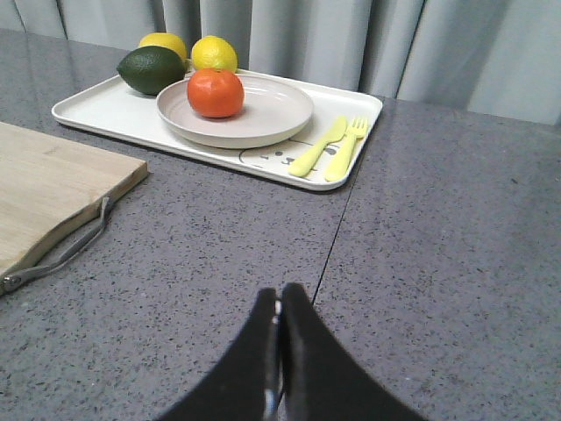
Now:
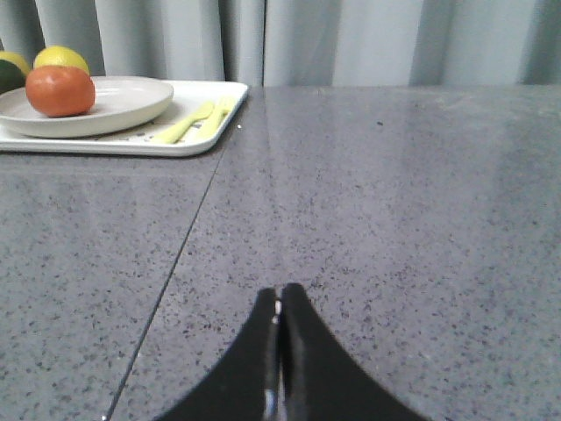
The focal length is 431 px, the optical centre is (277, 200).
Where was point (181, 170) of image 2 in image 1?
[313, 208]
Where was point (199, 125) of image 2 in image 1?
[332, 151]
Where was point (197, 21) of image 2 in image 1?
[346, 26]
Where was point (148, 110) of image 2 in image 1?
[289, 131]
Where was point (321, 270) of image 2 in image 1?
[431, 371]
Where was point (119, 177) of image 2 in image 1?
[259, 206]
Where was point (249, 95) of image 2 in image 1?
[382, 111]
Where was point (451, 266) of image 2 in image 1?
[555, 399]
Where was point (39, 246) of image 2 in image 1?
[199, 277]
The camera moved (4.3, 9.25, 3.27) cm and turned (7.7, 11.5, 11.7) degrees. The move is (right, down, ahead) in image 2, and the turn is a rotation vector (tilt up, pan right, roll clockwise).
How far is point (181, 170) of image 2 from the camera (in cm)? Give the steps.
Match in image 1: (313, 208)
Lens distortion: small
Without the rotation = (313, 208) rotated by (-7.7, -11.5, -11.7) degrees = (233, 268)
Disparity in y = 268 - 170 = 98 px
Pixels from centre = 268 - 200 = 68 px
Depth = (focal length * move down - pixels from centre * move ahead) / disparity = (431 * 9.25 - 68 * 3.27) / 98 = (3986.75 - 222.36) / 98 = 3764.39 / 98 = 38.4 cm
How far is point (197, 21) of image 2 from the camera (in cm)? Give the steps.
Match in image 1: (346, 26)
Lens distortion: small
Without the rotation = (346, 26) rotated by (-7.7, -11.5, -11.7) degrees = (229, 89)
Disparity in y = 89 - 21 = 68 px
Pixels from centre = 89 - 200 = -111 px
Depth = (focal length * move down - pixels from centre * move ahead) / disparity = (431 * 9.25 - (-111) * 3.27) / 68 = (3986.75 - (-362.97)) / 68 = 4349.72 / 68 = 64.0 cm
